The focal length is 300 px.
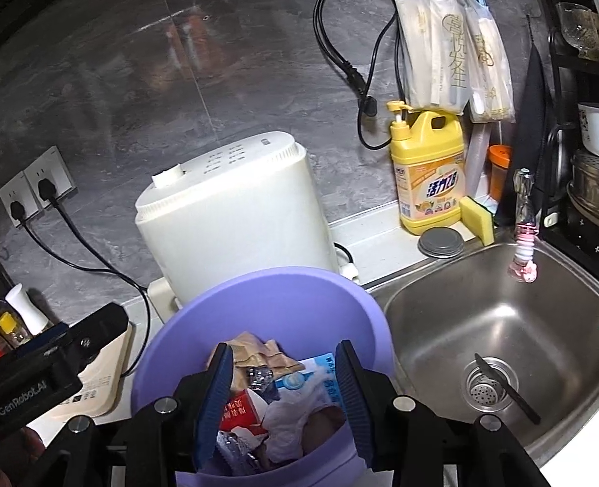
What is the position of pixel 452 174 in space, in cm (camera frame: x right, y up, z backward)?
(27.1, 12.7, -47.9)

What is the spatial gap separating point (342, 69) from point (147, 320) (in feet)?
1.85

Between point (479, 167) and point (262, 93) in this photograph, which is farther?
point (479, 167)

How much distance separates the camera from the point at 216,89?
1.356 feet

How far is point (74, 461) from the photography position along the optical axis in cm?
4.2

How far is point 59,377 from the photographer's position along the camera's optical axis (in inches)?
3.36

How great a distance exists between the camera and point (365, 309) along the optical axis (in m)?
0.20

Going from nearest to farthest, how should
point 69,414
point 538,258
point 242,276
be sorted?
point 242,276 → point 69,414 → point 538,258

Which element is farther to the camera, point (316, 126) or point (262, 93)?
point (316, 126)

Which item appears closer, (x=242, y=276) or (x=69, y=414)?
(x=242, y=276)

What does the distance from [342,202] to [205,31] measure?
385 millimetres

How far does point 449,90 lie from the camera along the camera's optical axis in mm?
406

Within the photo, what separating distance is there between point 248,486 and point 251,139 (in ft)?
1.28

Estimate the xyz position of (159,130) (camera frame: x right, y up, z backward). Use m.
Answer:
(-0.217, 0.184, -0.417)

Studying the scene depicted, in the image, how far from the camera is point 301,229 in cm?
30.2

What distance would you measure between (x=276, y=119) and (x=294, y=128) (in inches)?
1.34

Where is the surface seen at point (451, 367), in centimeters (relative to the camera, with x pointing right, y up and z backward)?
(27.3, -21.2, -45.2)

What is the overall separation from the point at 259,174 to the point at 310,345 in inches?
6.83

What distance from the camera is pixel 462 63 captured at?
380 mm

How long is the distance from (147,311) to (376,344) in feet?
1.59

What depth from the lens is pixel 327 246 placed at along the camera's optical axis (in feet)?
1.10

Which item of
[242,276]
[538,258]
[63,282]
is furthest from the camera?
[63,282]

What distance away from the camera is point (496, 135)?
0.53m
